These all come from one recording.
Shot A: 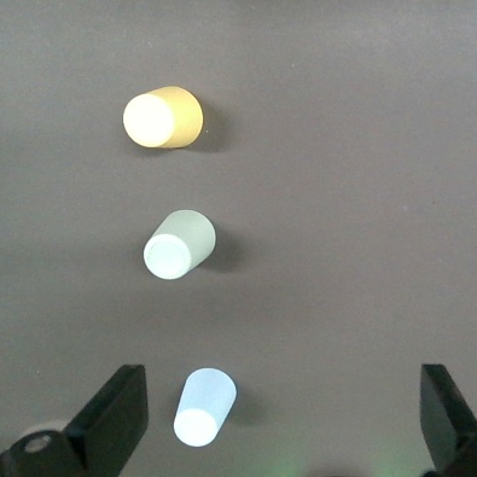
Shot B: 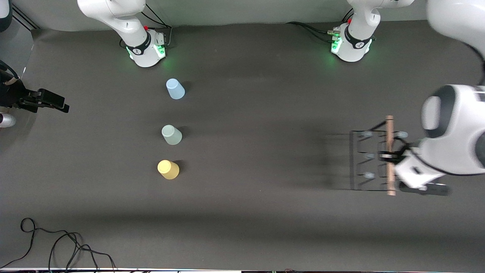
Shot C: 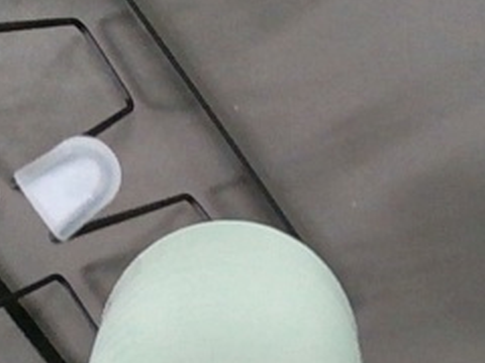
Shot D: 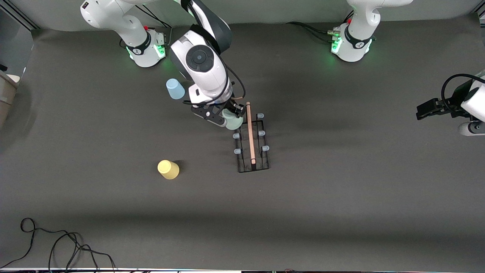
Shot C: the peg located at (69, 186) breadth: 1.0in
